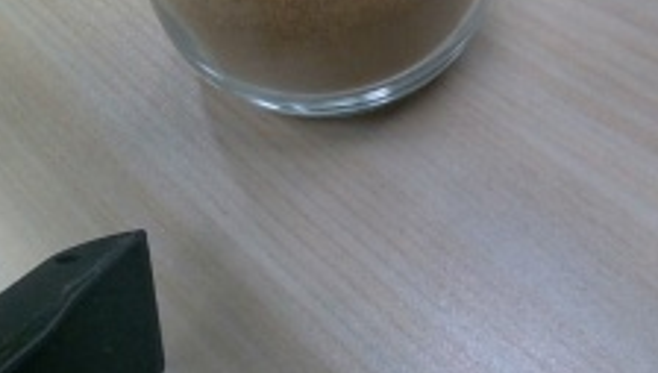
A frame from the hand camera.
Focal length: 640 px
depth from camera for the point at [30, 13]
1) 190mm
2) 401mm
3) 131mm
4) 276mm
1) 190mm

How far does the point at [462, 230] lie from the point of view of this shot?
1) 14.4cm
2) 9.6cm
1) 14.4cm

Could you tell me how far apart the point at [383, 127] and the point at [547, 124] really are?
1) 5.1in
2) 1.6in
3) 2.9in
2) 1.6in

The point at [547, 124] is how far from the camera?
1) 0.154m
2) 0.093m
1) 0.154m

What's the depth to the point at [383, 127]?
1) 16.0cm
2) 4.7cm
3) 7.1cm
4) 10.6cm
1) 16.0cm

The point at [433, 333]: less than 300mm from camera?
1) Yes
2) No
1) Yes

